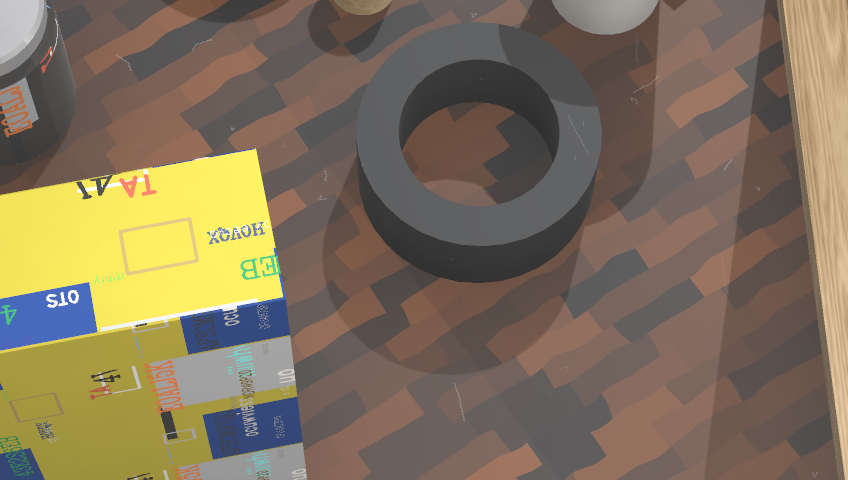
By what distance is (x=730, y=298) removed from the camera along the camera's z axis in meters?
1.197

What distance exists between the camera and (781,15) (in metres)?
1.246

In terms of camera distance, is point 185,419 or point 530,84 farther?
point 530,84

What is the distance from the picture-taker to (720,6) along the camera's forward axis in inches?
49.42

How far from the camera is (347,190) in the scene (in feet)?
3.989

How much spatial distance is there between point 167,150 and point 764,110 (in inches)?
11.62

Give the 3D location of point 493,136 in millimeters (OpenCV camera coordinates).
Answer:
(34, -51, 1227)

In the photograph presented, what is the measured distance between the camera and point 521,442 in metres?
1.169

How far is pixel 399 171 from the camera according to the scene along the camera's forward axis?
1.167m

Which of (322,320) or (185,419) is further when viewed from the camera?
(322,320)

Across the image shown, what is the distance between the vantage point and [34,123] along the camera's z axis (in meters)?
1.184

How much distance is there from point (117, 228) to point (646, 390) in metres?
0.356

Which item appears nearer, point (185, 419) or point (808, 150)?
point (185, 419)

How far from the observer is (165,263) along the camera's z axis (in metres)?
0.902

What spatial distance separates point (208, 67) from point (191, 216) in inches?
13.40

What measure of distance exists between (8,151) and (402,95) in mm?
192

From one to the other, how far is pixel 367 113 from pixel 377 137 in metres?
0.013

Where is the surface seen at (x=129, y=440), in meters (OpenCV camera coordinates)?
(-0.119, 0.081, 1.009)

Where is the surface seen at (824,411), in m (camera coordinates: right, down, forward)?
(0.189, 0.081, 1.176)

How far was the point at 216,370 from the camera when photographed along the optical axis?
95.3 centimetres

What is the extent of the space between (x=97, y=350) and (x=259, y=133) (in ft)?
1.100
